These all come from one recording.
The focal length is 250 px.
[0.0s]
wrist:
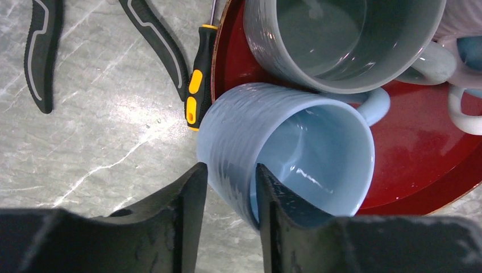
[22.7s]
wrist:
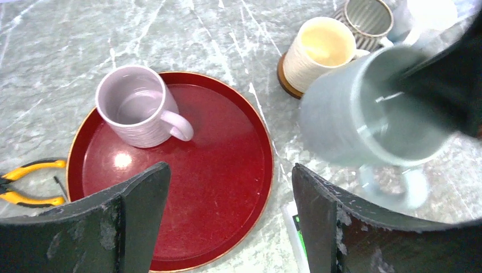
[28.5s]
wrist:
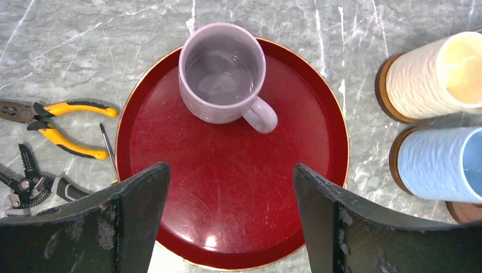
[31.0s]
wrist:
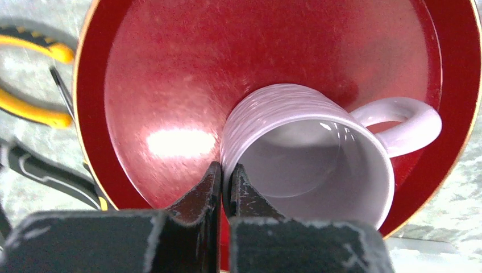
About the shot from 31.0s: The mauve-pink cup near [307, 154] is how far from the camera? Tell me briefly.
Approximately 189 millimetres.
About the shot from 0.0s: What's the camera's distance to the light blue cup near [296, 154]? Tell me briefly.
Maybe 212 millimetres.
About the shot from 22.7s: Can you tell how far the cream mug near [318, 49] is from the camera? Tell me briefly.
About 414 millimetres from the camera.
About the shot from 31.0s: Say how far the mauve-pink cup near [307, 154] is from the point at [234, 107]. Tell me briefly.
69 millimetres or so.
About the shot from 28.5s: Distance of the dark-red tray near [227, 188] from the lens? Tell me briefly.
Maybe 331 millimetres.
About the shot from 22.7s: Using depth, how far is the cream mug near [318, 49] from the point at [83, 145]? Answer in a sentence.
My estimate is 408 millimetres.
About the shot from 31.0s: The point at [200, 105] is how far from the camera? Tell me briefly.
Around 200 millimetres.
